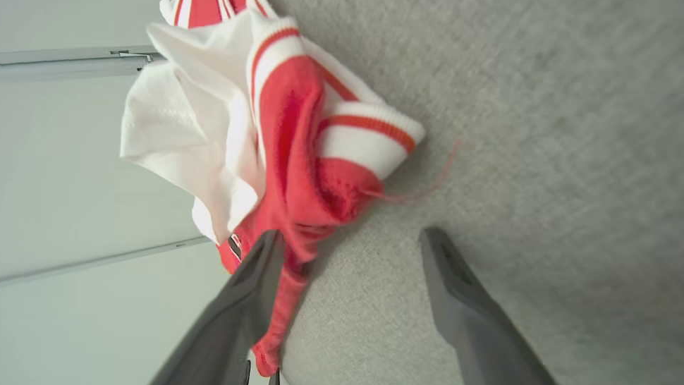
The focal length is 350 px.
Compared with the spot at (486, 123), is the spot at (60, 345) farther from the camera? Yes
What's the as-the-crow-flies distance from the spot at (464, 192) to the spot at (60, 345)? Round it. 128cm
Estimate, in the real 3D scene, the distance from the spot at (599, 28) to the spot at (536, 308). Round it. 6cm
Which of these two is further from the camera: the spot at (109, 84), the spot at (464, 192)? The spot at (109, 84)
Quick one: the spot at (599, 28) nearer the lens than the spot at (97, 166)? Yes
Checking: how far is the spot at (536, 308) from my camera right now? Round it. 8cm
